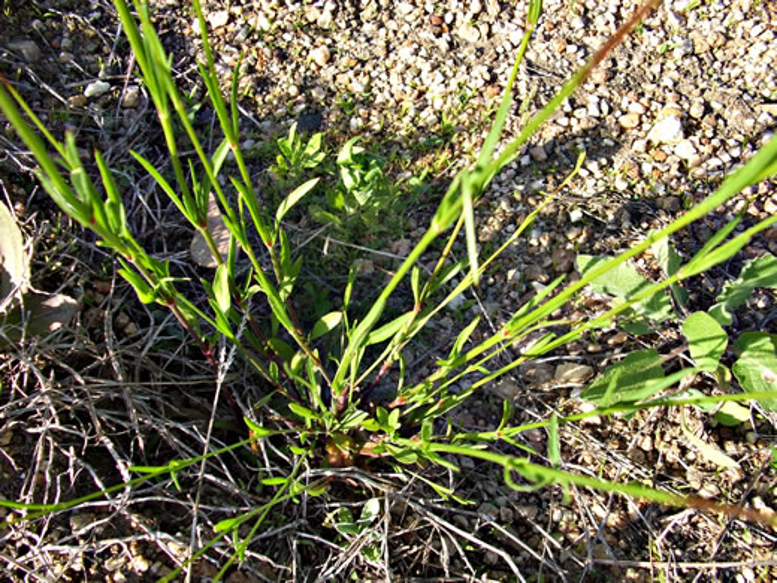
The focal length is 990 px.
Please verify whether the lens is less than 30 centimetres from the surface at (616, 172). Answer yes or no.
No.

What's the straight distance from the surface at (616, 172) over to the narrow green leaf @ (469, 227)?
I get 20.7 centimetres.

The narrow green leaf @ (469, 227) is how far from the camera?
Depth: 23.9 centimetres.

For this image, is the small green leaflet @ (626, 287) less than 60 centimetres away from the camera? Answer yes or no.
Yes.

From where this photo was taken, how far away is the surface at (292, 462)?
The camera is 36.5 centimetres from the surface at (292, 462).

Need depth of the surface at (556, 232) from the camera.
The depth is 41.9 centimetres.

